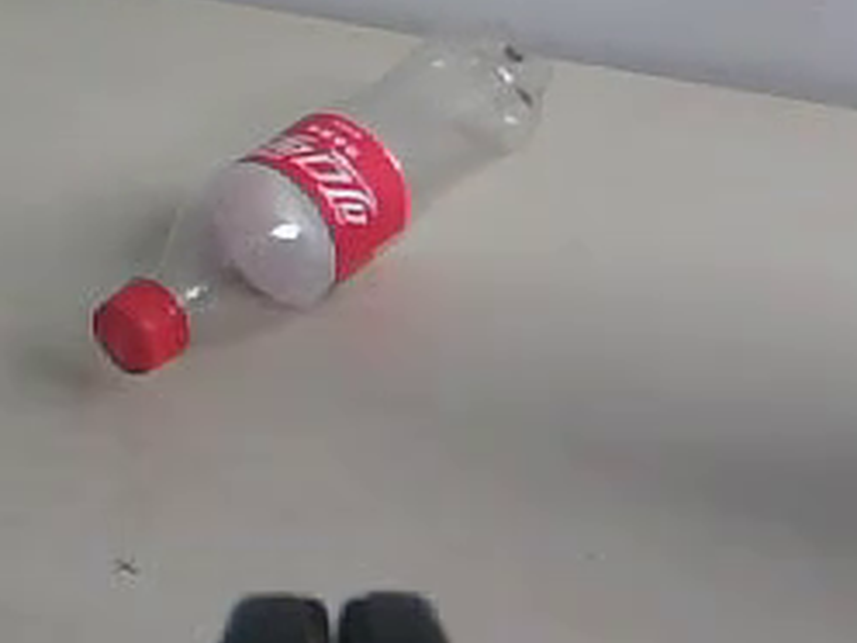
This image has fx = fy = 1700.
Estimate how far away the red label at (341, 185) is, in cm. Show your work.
Actual size ≈ 5.6 cm
Endpoints: (297, 125), (383, 242)
Size in the image = √((383 - 297)² + (242 - 125)²) = 145 px
Distance = focal length · actual size / size in the image = 1700 · 5.6 / 145 = 65.7 cm
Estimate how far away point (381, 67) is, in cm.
82.7
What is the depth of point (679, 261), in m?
0.676
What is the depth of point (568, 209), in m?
0.711
